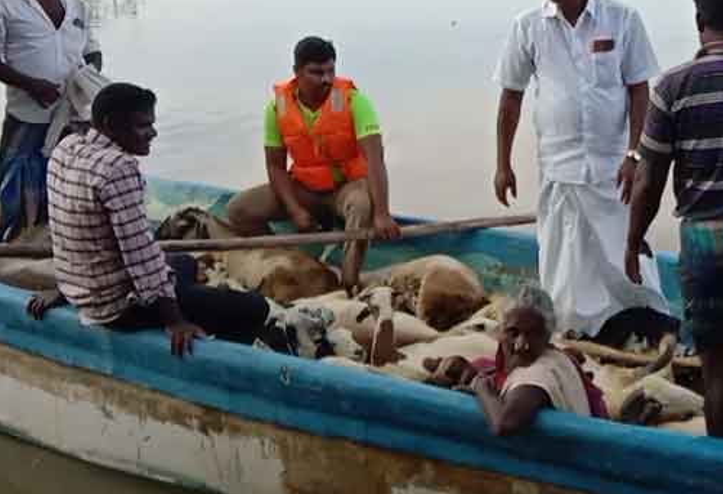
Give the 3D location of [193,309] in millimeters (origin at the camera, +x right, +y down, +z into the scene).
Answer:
(-556, 206, 4648)

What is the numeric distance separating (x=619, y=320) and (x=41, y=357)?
2098 millimetres

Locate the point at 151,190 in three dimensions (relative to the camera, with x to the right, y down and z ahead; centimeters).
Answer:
(-98, -27, 656)

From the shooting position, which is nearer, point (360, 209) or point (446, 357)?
point (446, 357)

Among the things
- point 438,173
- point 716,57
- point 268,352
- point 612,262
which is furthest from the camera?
point 438,173

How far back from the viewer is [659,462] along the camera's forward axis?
366 cm

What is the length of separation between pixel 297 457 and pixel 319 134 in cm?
167

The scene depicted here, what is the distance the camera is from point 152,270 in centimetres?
438

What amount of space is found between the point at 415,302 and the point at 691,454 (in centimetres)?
192

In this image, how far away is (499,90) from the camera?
12044 mm

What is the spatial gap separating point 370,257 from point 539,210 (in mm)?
998

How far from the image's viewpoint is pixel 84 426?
16.3ft

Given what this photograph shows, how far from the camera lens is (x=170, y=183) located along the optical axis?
6496mm

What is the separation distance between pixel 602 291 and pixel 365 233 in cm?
93

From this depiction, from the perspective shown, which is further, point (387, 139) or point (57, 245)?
point (387, 139)

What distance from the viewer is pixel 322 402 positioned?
166 inches

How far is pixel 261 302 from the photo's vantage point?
15.4 ft

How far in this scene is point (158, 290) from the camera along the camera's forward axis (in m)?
4.43

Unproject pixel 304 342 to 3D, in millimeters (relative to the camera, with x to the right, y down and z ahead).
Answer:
(-194, 329, 4803)

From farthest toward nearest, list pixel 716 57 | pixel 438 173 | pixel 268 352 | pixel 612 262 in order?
1. pixel 438 173
2. pixel 612 262
3. pixel 268 352
4. pixel 716 57

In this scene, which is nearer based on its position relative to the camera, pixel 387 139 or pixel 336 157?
pixel 336 157

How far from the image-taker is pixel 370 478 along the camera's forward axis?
428cm

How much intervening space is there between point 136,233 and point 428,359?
1.06 metres
